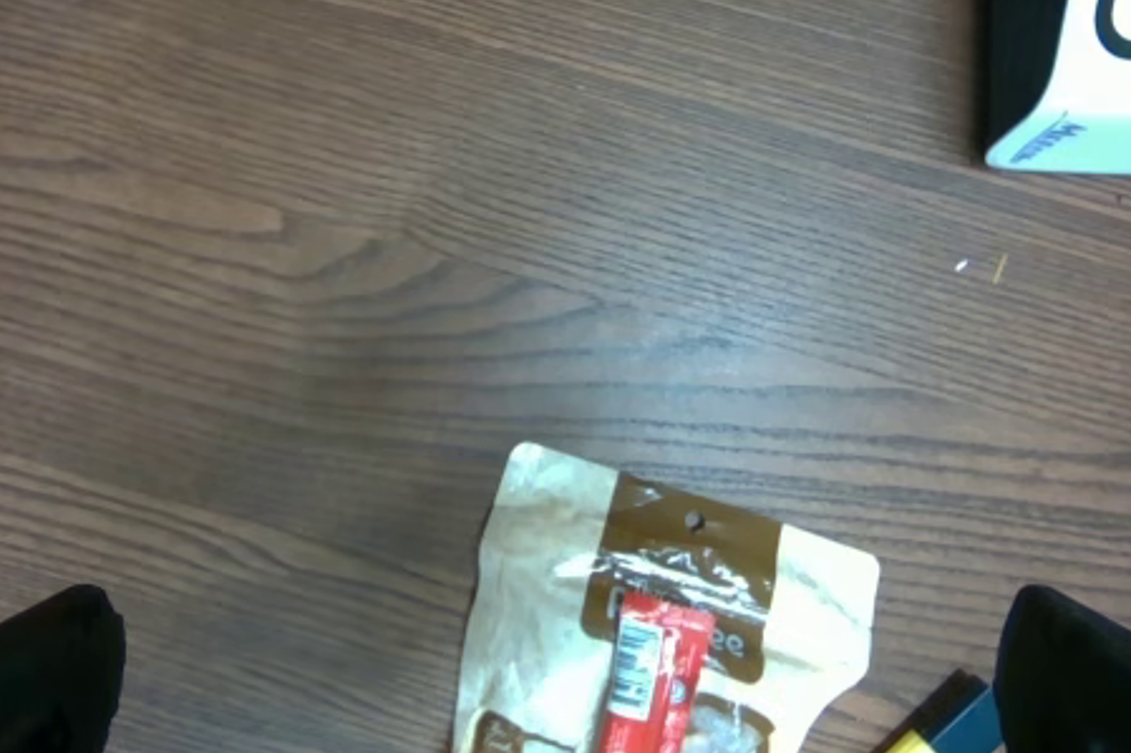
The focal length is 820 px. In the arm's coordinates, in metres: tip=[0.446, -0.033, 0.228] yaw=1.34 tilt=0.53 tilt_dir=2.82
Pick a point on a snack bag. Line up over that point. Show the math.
Snack bag: pixel (598, 535)
Where the gripper would land: (513, 473)
Error right in the image ~ 0.033 m
Error up in the image ~ -0.022 m
Image right, in the arm's axes = (cos(yaw), sin(yaw)) = (cos(1.34), sin(1.34)) = (0.229, 0.973)
Image up, in the arm's axes = (-sin(yaw), cos(yaw)) = (-0.973, 0.229)
Move = error right * image right + error up * image up = 0.033 * (0.229, 0.973) + (-0.022) * (-0.973, 0.229) = (0.029, 0.027) m
Target = tip + move = (0.446, -0.033) + (0.029, 0.027) = (0.475, -0.006) m
Length of the move = sqrt(0.029**2 + 0.027**2) = 0.040 m
Lined up before moving (within 0.02 m)? 0.040 >= 0.02, so no
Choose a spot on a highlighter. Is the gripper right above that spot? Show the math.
Highlighter: pixel (938, 751)
Where the gripper would land: (513, 473)
Error right in the image ~ 0.165 m
Error up in the image ~ -0.104 m
Image right, in the arm's axes = (cos(yaw), sin(yaw)) = (cos(1.34), sin(1.34)) = (0.229, 0.973)
Image up, in the arm's axes = (-sin(yaw), cos(yaw)) = (-0.973, 0.229)
Move = error right * image right + error up * image up = 0.165 * (0.229, 0.973) + (-0.104) * (-0.973, 0.229) = (0.139, 0.137) m
Target = tip + move = (0.446, -0.033) + (0.139, 0.137) = (0.585, 0.104) m
Length of the move = sqrt(0.139**2 + 0.137**2) = 0.195 m
Lined up (within 0.02 m)? 0.195 >= 0.02, so no
